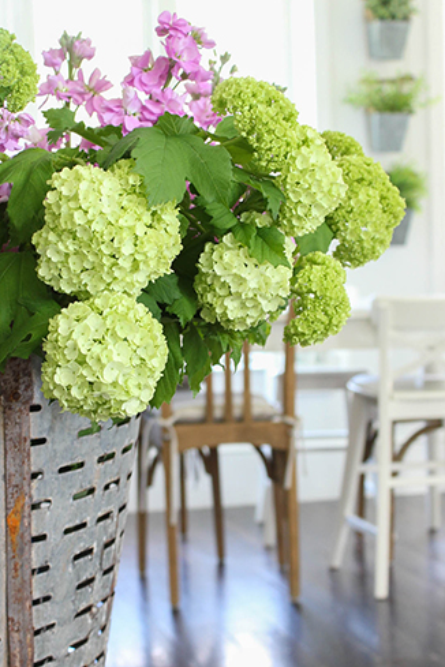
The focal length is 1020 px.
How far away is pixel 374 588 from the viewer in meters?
3.03

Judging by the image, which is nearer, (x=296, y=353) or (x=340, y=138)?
(x=340, y=138)

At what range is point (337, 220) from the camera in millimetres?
803

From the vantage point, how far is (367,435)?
3481mm

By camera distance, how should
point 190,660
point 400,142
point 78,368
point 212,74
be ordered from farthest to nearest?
point 400,142 > point 190,660 > point 212,74 > point 78,368

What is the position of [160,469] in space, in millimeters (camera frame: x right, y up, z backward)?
(-265, -583, -4356)

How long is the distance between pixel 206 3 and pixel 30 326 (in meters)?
4.24

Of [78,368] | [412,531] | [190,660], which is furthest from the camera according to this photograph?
[412,531]

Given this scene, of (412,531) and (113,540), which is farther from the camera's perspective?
(412,531)

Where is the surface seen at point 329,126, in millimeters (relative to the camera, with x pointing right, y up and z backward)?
(468, 906, -4513)

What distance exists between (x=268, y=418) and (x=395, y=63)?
7.39ft

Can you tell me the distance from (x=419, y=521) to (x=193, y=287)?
3416 mm

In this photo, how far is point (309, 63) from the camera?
459 centimetres

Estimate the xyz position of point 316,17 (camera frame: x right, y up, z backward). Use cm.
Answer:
(40, 136, -447)

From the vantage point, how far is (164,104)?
2.39ft

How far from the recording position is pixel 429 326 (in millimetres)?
2938

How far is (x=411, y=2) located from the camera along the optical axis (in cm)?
454

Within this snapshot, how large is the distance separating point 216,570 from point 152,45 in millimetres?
2433

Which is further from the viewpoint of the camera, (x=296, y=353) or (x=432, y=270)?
(x=432, y=270)

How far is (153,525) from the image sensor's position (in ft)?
13.3

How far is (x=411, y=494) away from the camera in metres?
4.51

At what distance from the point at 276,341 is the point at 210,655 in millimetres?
949

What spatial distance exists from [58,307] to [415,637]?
218 cm
